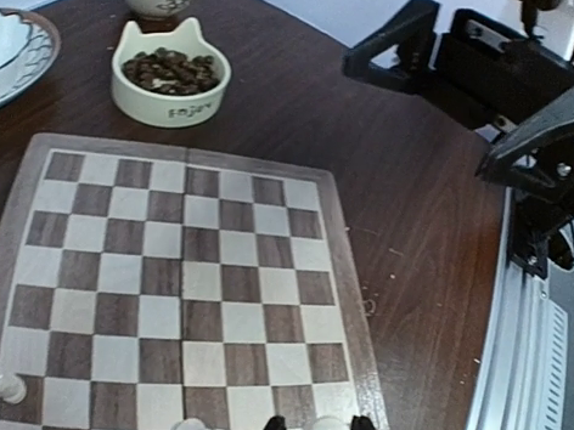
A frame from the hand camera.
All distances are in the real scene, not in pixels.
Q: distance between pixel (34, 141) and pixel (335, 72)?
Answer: About 0.424 m
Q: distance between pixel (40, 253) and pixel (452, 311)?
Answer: About 0.367 m
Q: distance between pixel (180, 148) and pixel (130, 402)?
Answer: About 0.219 m
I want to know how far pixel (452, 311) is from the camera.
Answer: About 0.376 m
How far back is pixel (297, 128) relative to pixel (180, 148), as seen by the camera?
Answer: About 0.110 m
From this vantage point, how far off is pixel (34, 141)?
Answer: About 0.307 m
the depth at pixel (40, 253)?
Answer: About 0.254 m
